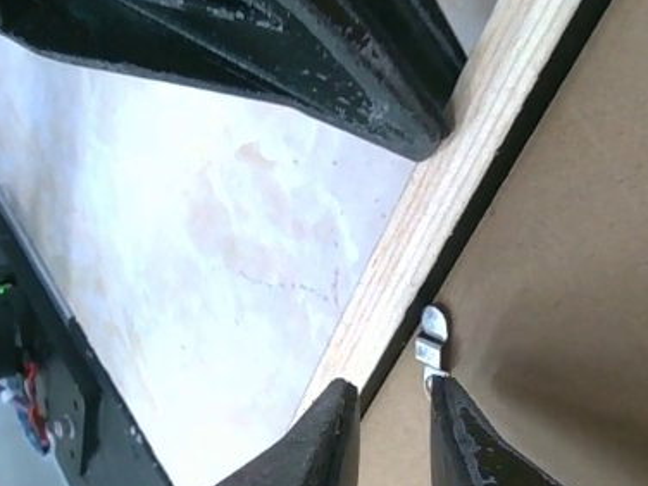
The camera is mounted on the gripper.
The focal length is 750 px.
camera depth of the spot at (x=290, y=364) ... 0.238 meters.
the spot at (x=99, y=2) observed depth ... 0.139 meters.
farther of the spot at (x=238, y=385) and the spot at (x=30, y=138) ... The spot at (x=30, y=138).
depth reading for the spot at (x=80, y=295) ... 0.400 meters.
